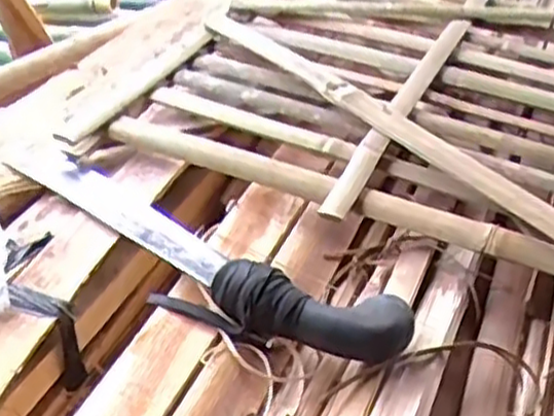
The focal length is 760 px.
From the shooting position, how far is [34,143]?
700 millimetres

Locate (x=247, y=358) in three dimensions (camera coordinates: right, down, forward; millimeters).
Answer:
(-20, 103, 524)

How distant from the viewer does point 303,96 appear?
2.405 ft

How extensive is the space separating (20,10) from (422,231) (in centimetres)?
65.2

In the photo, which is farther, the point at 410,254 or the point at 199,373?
the point at 410,254

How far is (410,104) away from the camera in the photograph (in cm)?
73.6

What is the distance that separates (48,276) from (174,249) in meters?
0.094

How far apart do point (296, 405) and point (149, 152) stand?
288 mm

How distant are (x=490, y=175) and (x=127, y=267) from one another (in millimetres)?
315

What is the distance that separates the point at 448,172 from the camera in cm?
63.6

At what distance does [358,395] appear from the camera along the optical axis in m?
0.506

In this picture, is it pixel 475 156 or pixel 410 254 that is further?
pixel 475 156

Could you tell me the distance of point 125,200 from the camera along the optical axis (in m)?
0.636

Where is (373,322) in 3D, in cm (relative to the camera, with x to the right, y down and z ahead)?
(6.4, 7.6, 50.4)

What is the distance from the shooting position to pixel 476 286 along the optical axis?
60.3 centimetres

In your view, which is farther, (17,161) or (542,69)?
(542,69)

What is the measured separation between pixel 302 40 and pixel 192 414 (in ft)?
1.573

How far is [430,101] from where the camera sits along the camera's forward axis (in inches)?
29.09

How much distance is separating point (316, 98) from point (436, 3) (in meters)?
0.246

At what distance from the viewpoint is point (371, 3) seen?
0.894 meters

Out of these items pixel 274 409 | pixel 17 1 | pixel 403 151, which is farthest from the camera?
pixel 17 1

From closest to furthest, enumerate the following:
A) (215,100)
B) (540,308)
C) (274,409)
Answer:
(274,409) < (540,308) < (215,100)

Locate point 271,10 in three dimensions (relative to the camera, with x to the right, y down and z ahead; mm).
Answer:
(-6, -224, 868)
